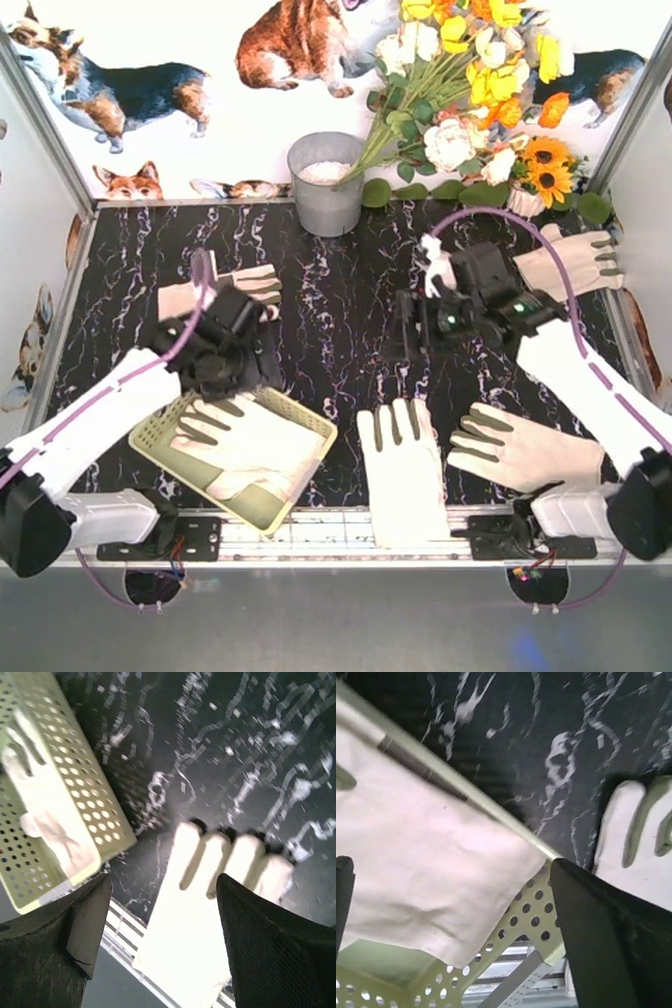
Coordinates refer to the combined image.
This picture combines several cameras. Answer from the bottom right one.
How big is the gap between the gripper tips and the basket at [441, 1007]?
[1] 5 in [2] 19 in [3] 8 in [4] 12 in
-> 3
